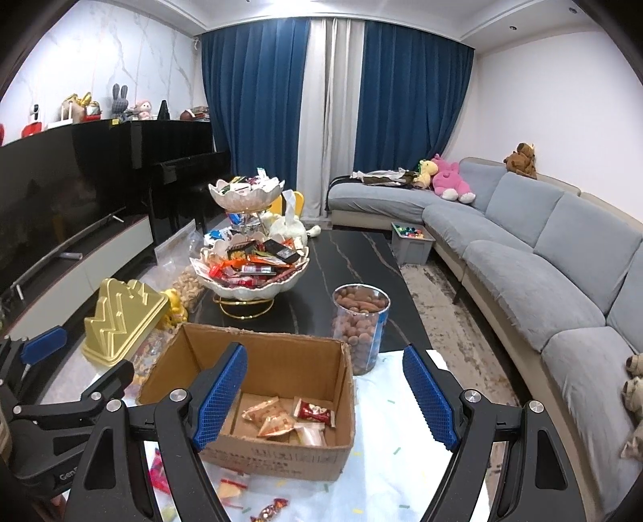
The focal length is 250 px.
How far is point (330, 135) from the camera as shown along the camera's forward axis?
7.303 ft

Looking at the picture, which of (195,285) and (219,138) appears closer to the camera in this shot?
(195,285)

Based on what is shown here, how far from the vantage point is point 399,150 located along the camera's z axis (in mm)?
2342

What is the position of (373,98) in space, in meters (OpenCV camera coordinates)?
(0.500, -1.832, 2.043)

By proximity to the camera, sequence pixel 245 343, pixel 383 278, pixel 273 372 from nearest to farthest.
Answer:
pixel 245 343
pixel 273 372
pixel 383 278

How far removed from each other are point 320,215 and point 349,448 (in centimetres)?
256.9

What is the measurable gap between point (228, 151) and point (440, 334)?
2.60 metres

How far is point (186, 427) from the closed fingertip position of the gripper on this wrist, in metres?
0.09

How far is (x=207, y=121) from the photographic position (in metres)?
2.10

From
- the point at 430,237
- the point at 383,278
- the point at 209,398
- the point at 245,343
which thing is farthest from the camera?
the point at 430,237

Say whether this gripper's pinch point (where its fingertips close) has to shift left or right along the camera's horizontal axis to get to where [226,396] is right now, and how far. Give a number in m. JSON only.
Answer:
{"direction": "left", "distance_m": 0.040}

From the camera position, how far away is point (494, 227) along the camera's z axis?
1.41 meters

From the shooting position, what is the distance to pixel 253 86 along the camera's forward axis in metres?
1.96

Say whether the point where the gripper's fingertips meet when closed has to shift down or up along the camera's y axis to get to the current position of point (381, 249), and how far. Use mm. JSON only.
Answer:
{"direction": "up", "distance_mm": 143}

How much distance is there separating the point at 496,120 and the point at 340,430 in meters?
2.80

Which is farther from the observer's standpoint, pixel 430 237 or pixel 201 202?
pixel 201 202

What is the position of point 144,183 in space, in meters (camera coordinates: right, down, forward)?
(-1.276, -0.660, 1.316)

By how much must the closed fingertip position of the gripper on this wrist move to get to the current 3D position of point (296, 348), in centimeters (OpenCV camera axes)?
(-3.9, 5.7, 18.3)

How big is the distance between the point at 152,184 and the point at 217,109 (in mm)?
1437

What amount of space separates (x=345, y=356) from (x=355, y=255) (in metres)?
0.62

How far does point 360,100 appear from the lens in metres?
2.07

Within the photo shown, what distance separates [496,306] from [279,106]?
2.52 m

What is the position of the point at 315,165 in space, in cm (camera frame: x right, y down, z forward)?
(-9.9, -114.0, 235.8)

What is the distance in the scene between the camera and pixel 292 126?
2.18 metres

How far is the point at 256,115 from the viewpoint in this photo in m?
2.11

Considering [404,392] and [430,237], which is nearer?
[404,392]

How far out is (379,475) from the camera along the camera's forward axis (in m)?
0.26
